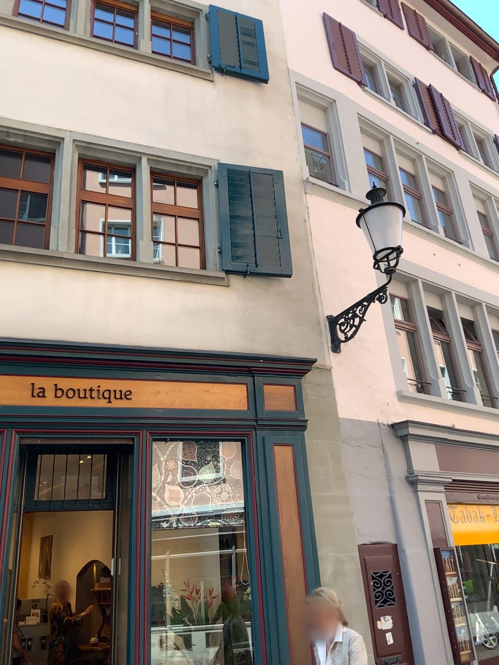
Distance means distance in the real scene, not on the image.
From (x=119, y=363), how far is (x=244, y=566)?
2.01 m

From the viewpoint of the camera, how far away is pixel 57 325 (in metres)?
4.73

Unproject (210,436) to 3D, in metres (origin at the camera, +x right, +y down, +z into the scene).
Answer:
(-0.35, 0.93, 4.90)

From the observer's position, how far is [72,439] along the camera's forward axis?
4484 mm

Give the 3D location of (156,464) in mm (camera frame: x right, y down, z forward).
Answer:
(-792, 1126, 4660)

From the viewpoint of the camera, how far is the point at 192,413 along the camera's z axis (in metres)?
4.85

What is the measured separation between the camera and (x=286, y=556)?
15.2 ft

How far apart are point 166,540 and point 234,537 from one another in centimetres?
58

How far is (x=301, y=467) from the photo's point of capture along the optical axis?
497 centimetres

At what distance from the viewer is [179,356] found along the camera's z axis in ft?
16.1

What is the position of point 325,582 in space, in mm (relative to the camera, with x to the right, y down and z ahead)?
(642, 2169, 4801)

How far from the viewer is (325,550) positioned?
4.90 metres

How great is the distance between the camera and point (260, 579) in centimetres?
453

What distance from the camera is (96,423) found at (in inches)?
179
